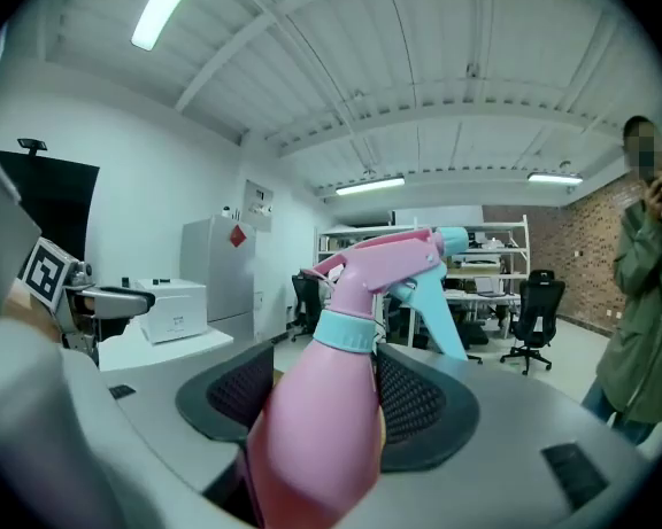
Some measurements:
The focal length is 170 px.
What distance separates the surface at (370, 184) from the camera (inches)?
About 99.6 in from the camera.

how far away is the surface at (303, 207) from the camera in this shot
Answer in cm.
320.8 cm.

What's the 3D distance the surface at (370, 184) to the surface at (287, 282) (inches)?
79.8 in

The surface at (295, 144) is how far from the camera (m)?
I'd estimate 2.137 m.

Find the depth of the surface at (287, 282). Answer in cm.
It's 268.2 cm away.

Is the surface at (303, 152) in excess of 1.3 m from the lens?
Yes.

